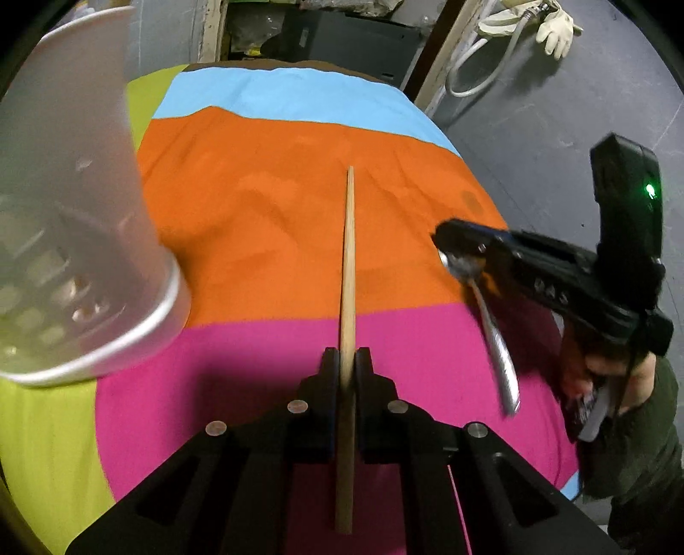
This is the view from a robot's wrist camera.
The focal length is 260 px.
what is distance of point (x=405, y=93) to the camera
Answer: 768 millimetres.
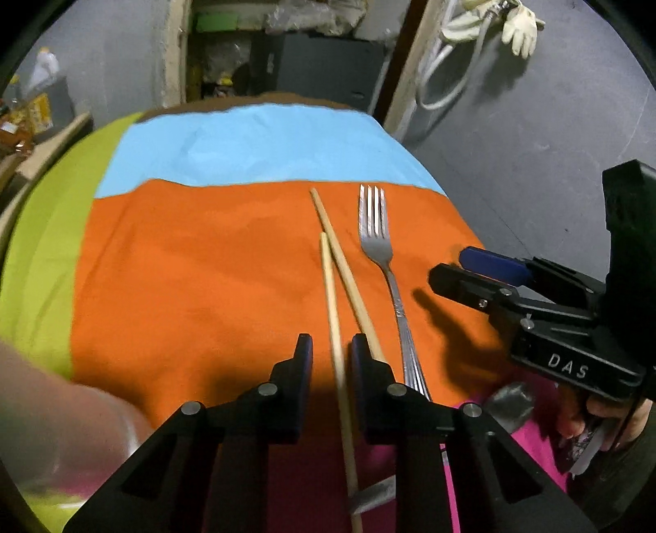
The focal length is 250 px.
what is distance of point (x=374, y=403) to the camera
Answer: 75 millimetres.
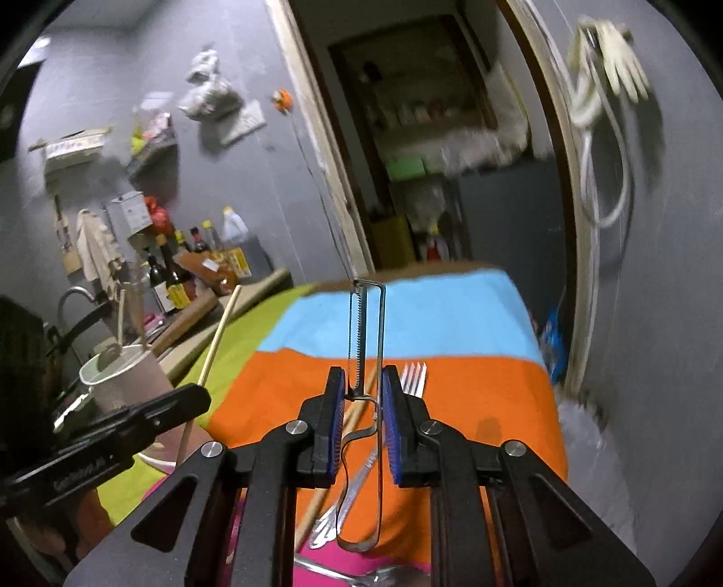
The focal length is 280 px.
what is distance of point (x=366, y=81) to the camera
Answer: 1526 millimetres.
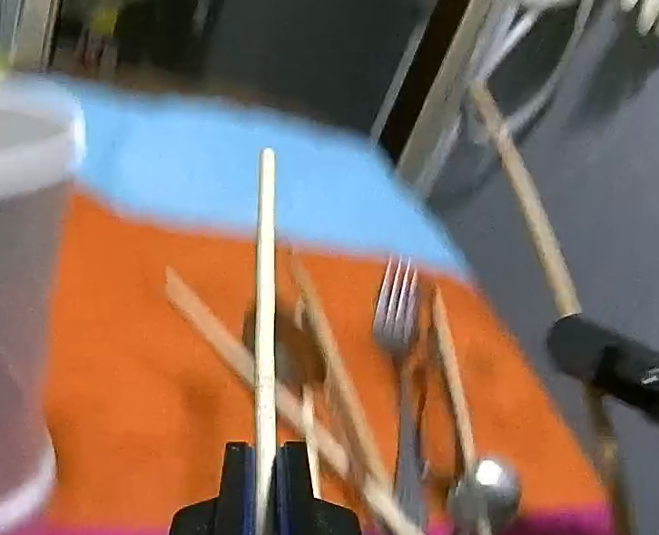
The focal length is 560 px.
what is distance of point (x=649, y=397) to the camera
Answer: 149 millimetres.
